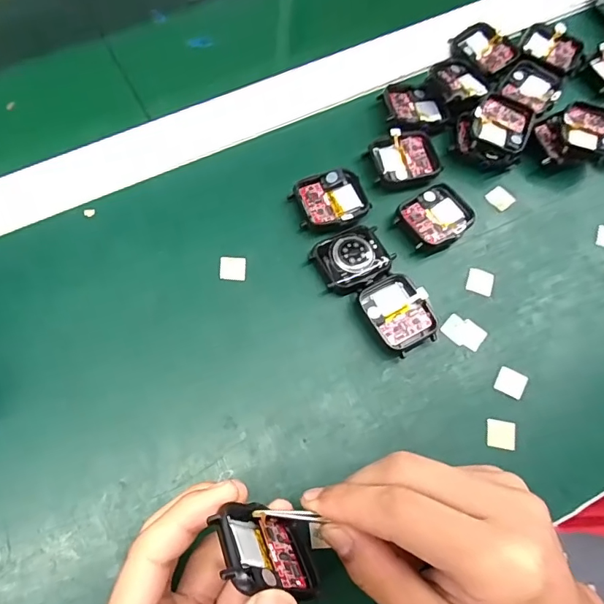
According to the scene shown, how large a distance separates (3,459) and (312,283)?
0.20 m

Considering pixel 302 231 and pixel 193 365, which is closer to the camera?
pixel 193 365

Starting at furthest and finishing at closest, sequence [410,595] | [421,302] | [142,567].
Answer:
[421,302] > [410,595] > [142,567]

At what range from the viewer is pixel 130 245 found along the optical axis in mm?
283

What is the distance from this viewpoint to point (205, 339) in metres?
0.27

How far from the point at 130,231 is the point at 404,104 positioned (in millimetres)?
209

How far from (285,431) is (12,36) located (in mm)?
1170

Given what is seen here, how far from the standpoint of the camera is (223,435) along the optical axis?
244mm

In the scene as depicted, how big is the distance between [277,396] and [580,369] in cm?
18.3

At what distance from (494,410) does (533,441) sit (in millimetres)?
26

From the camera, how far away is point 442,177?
331mm

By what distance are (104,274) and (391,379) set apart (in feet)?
0.61

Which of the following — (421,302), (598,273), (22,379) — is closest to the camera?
(22,379)

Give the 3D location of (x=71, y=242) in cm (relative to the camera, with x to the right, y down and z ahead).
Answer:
(-14.7, -3.7, 27.8)

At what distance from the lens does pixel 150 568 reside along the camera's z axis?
0.526ft

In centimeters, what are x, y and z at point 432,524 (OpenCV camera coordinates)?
(4.8, 8.4, 16.9)

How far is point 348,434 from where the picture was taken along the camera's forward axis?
256mm

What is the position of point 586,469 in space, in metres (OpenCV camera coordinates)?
(0.156, 0.095, 0.270)

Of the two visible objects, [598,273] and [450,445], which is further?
[598,273]

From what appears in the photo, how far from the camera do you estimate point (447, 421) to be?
0.27 m

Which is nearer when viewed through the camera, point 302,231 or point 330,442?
point 330,442

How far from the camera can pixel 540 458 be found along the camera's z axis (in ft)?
0.88

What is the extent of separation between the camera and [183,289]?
0.28m
